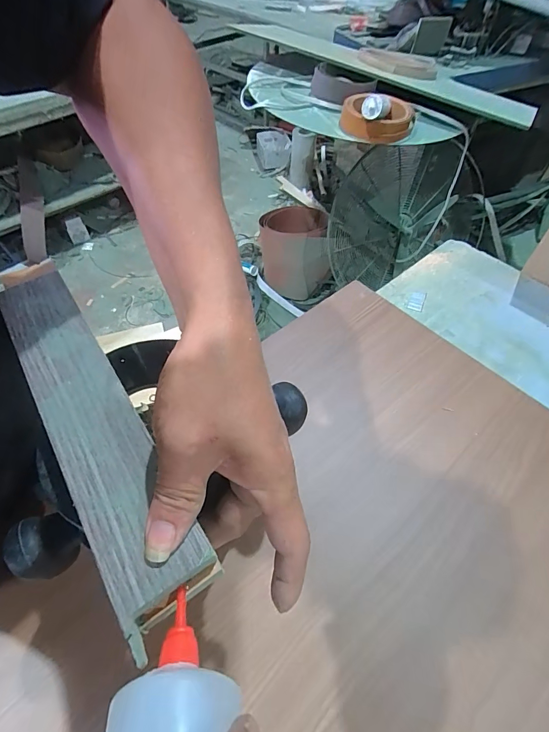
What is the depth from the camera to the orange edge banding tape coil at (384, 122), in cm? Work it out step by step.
Opposite edges: (339, 118), (414, 118)
True span parallel to the image plane ≈ 21.0 cm
Apparent span = 414 - 339 = 75 px
Focal length ≈ 370 px
Depth = focal length * true span / apparent span = 370 * 21.0 / 75 = 103.6 cm
